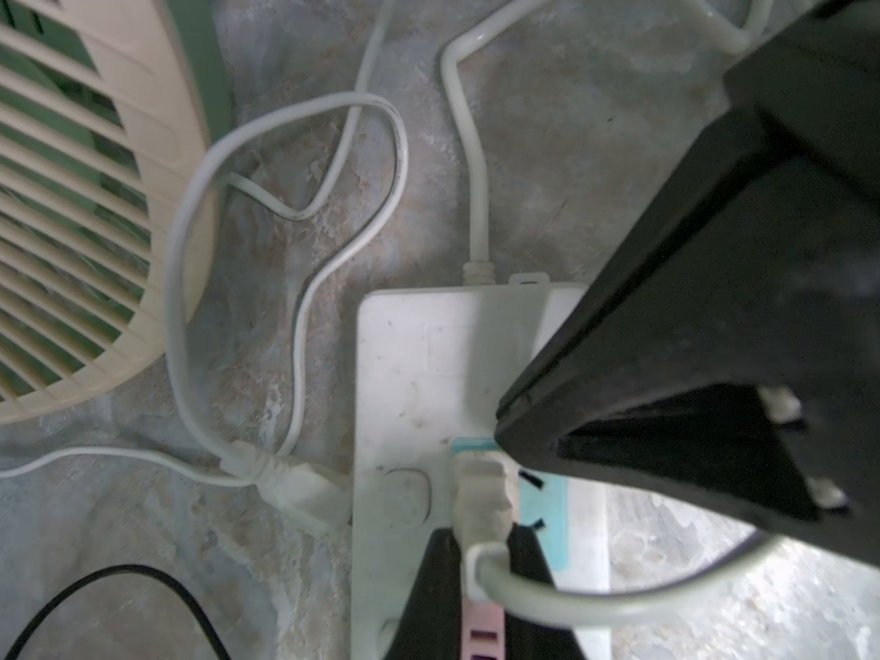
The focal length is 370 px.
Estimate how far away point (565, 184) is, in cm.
13.7
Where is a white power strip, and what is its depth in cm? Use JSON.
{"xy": [446, 345], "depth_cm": 11.1}
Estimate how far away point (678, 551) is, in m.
0.13
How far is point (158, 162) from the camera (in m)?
0.09
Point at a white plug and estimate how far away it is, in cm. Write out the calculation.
Location: (311, 493)
Endpoints: (277, 509), (298, 459)
Size in pixels = sqrt((298 - 277)**2 + (509 - 459)**2) = 54 px
True size ~ 2.0 cm
Depth = focal length * true size / size in pixels = 370 * 2.0 / 54 = 13.7 cm
